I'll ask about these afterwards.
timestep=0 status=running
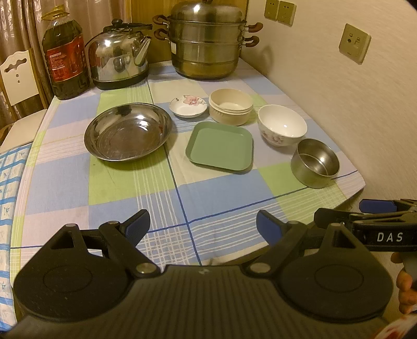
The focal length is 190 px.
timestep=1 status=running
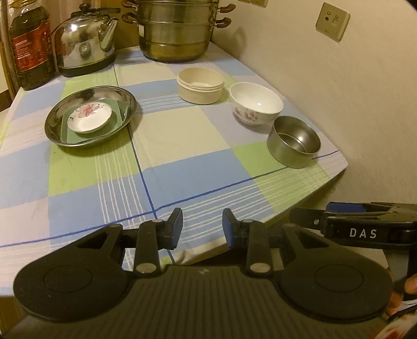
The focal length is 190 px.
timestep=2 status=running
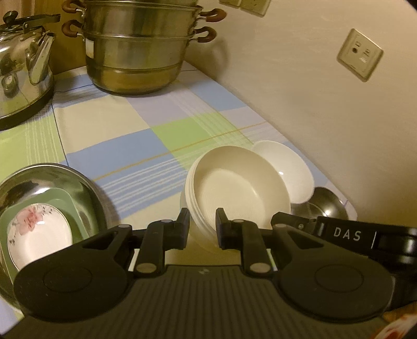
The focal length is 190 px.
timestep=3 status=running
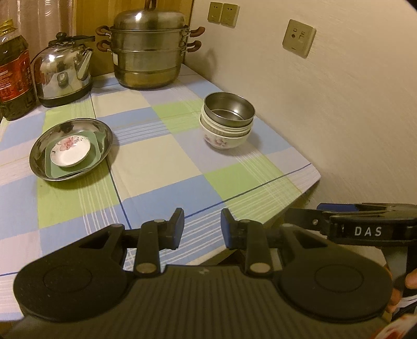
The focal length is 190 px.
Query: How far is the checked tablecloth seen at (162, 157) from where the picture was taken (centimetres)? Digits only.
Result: 42.1
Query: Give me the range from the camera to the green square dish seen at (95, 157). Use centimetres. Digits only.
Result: 38.8
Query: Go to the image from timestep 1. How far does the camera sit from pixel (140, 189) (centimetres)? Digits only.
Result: 29.8
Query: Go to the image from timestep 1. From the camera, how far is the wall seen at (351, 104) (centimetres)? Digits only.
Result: 36.2
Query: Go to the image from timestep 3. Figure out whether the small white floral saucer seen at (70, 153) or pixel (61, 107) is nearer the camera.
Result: small white floral saucer seen at (70, 153)
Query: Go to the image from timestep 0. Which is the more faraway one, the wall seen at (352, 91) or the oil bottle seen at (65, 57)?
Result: oil bottle
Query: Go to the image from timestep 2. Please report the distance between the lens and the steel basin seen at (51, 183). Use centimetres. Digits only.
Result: 21.3
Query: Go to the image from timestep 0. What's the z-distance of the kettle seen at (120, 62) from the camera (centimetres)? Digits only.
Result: 55.2
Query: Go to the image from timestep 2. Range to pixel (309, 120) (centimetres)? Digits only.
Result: 41.7
